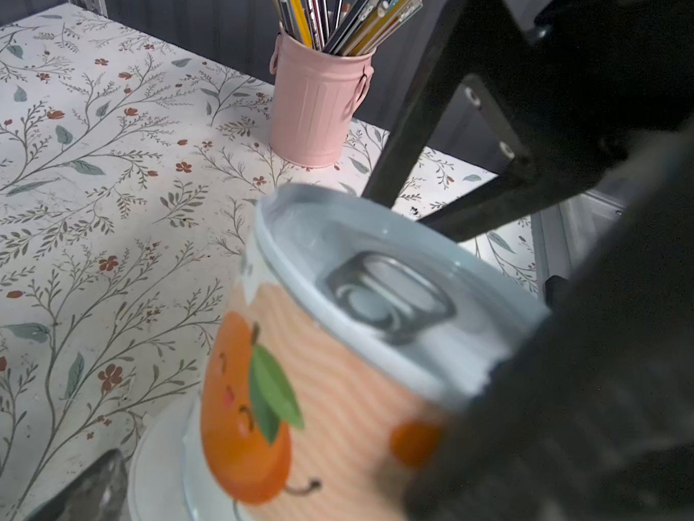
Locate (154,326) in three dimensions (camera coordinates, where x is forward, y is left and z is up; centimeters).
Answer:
(23.5, 14.4, -4.6)

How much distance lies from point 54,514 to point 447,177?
46.4 centimetres

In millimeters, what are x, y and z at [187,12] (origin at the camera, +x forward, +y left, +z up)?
(506, 249, 358)

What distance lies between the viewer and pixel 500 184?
12.1 cm

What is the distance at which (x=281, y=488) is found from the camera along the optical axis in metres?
0.054

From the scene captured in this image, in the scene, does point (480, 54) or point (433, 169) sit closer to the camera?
point (480, 54)

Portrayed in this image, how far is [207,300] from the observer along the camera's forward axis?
10.24 inches

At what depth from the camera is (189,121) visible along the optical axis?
38.1 cm

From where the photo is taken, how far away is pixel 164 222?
0.290 m

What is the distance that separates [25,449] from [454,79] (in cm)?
27.1

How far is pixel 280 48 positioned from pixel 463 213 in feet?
0.957

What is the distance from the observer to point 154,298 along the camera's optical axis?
0.810ft

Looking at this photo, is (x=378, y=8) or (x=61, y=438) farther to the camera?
(x=378, y=8)

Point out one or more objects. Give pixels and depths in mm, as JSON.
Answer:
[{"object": "orange-labelled can", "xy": [312, 389], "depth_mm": 49}]

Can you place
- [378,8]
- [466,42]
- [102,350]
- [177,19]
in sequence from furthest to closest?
1. [177,19]
2. [378,8]
3. [102,350]
4. [466,42]

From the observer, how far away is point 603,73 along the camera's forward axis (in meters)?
0.103

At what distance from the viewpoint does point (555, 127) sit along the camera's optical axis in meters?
0.111
